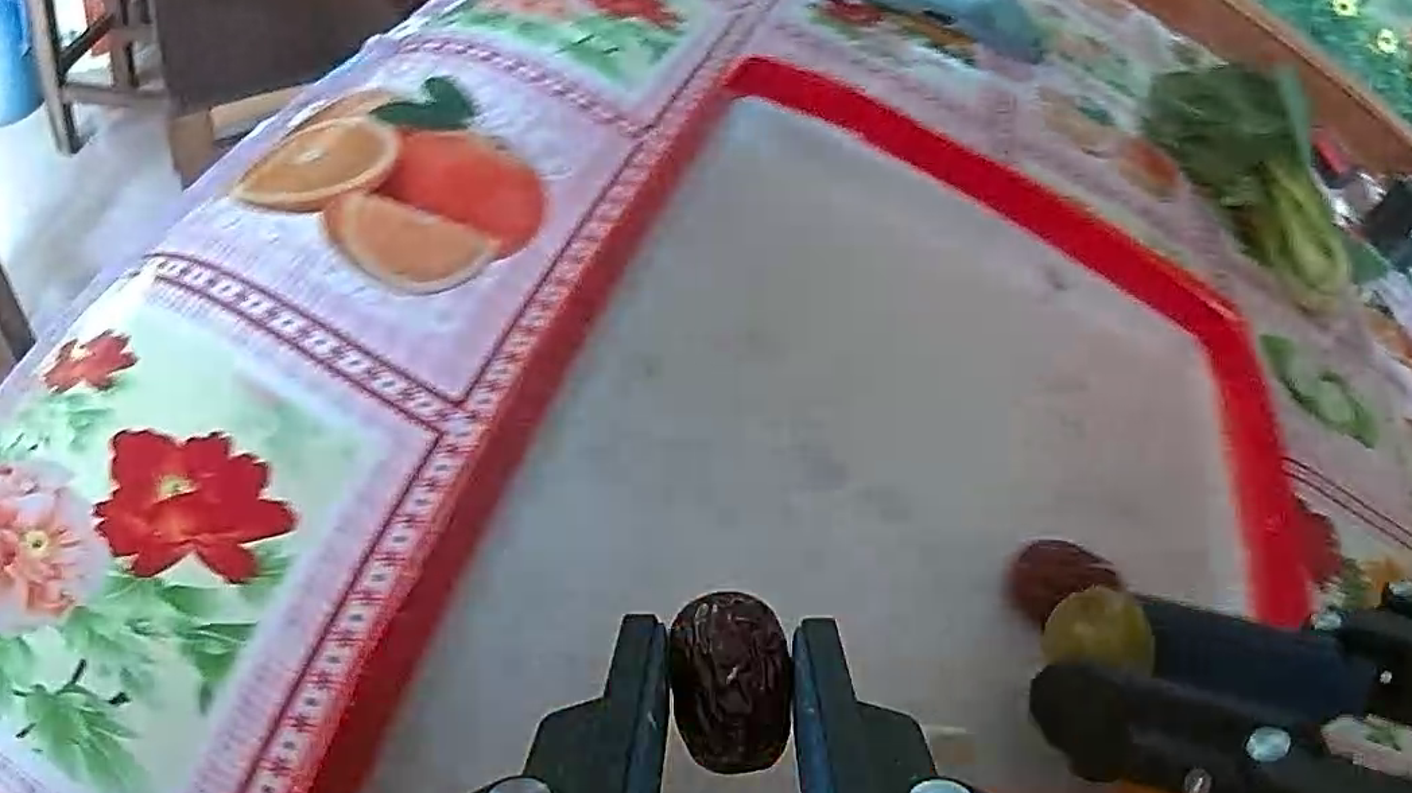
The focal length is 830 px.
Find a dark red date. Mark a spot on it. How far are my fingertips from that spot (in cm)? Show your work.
Where the fingertips would meet: at (727, 642), depth ≈ 13.1 cm
Dark red date: at (726, 654), depth ≈ 11.3 cm
Forward = object depth - fingertip depth = 11.3 - 13.1 = -1.8 cm
Right of the fingertips ≈ 0.0 cm
Down from the fingertips ≈ -0.3 cm
Straight-line distance = sqrt(forward^2 + right^2 + down^2) = sqrt((-1.8)^2 + 0.0^2 + (-0.3)^2) = 1.8 cm
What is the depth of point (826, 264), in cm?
23.8
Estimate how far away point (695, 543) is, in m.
0.17
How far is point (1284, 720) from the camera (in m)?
0.10
